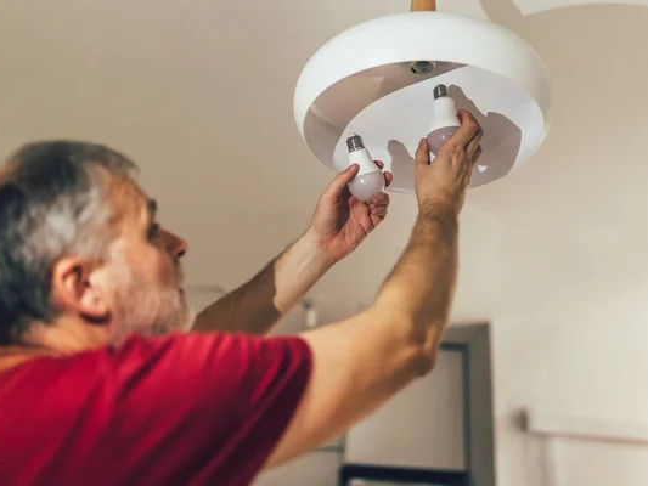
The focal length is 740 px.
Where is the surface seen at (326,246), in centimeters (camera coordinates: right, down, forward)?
(0, 0, 93)

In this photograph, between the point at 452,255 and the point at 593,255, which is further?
the point at 593,255

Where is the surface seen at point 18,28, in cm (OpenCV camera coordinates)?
(-41, -29, 99)

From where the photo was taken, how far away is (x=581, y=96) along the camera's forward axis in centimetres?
103

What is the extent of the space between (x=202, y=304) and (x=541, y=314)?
0.78 metres

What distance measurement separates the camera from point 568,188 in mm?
1240

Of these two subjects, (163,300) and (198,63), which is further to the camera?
(198,63)

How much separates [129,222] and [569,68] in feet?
2.05

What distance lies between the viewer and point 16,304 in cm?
66

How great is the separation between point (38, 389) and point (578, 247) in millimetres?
1099

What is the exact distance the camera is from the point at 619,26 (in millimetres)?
919

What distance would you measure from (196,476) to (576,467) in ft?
3.69

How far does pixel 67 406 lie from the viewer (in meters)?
0.54

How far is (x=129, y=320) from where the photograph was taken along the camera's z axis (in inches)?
27.1

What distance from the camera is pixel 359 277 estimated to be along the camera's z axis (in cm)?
158

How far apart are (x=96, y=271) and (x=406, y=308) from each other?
28cm

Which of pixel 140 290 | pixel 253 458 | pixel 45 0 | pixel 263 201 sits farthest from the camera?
pixel 263 201

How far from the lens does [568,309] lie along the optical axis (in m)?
1.54

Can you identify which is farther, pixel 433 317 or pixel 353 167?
pixel 353 167

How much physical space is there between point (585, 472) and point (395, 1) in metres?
1.03

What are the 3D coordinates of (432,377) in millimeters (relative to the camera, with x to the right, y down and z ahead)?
(256, 317, 1734)

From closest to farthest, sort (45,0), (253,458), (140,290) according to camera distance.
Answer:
(253,458)
(140,290)
(45,0)

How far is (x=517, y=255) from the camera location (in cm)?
145
